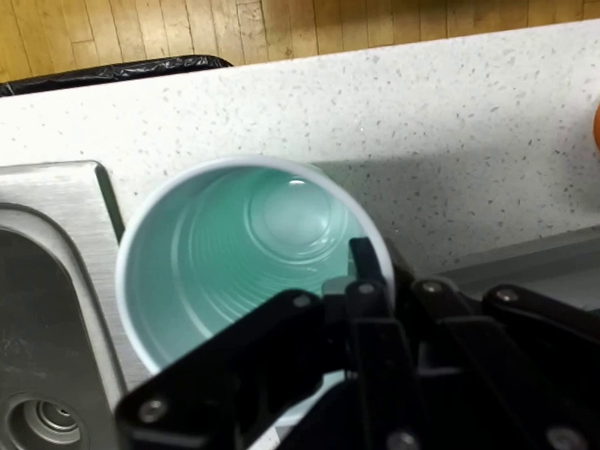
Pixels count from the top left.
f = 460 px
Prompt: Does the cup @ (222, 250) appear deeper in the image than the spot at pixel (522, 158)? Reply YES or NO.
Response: NO.

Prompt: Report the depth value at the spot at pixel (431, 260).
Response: Roughly 29.1 cm from the viewpoint.

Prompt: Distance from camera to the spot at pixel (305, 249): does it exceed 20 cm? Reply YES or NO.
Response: YES.

